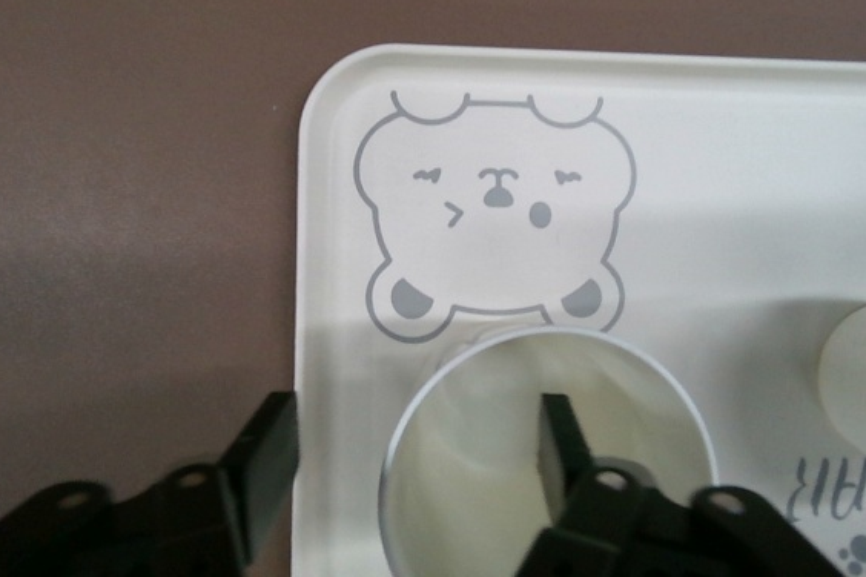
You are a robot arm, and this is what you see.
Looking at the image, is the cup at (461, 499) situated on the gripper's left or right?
I'm going with right.
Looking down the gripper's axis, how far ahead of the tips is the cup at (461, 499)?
Close to 27mm.
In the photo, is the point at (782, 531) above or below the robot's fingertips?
In the photo, the point at (782, 531) is below the robot's fingertips.
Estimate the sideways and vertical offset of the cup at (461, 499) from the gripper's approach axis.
Move 12mm right and 33mm down.
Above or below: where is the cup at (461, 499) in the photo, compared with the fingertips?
The cup at (461, 499) appears below the fingertips in the photo.
